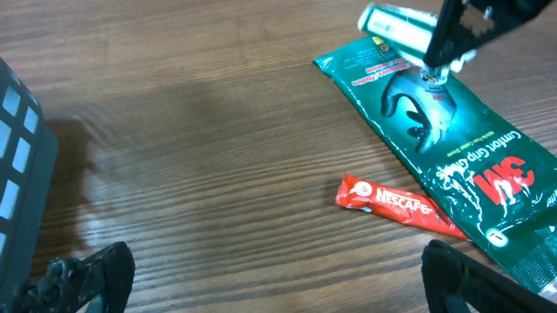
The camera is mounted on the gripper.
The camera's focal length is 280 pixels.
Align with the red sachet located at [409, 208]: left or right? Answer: Right
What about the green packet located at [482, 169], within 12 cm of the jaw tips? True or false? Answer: False
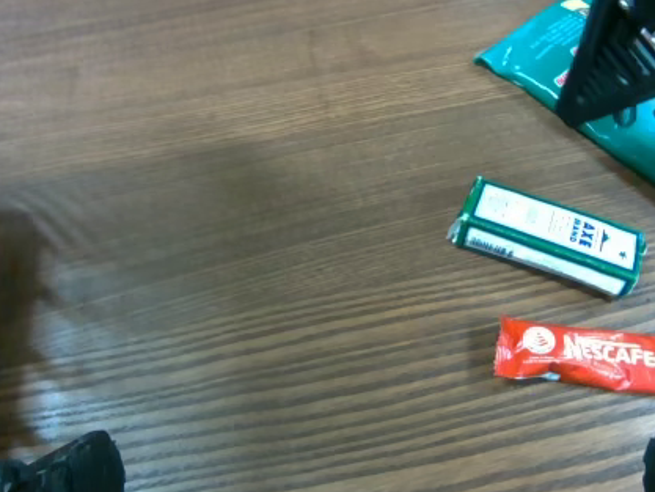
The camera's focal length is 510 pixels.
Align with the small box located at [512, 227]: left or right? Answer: Right
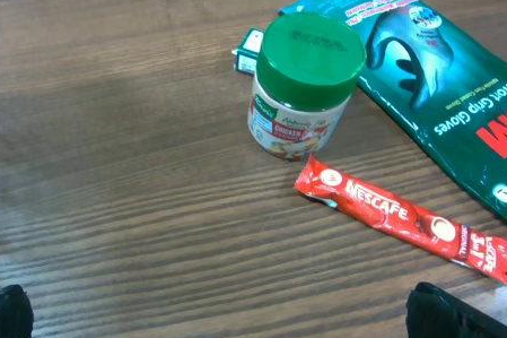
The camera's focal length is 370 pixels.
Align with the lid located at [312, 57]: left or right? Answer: Right
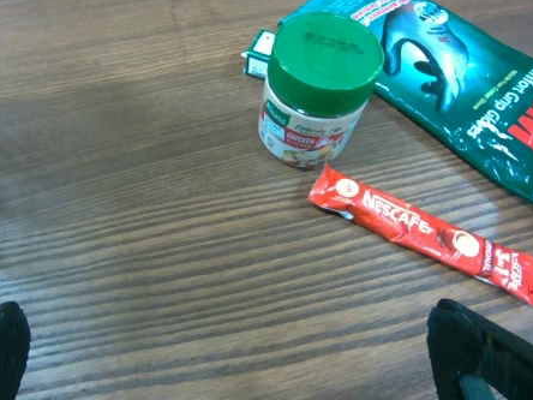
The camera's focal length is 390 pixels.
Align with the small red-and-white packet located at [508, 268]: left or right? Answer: Right
